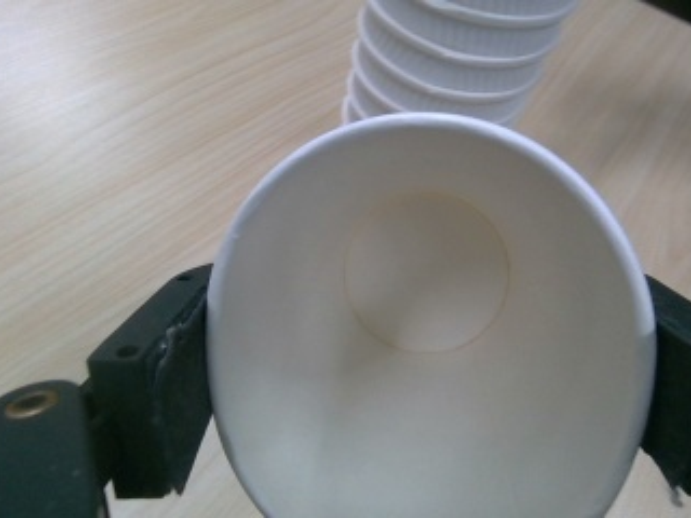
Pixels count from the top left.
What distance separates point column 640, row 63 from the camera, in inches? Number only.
15.7
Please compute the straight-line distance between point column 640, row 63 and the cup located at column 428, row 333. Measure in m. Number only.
0.417
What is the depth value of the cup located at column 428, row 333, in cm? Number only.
11.2
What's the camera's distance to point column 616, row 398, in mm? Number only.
71
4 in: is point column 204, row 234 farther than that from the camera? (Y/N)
Y.
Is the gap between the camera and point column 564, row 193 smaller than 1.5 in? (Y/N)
N.
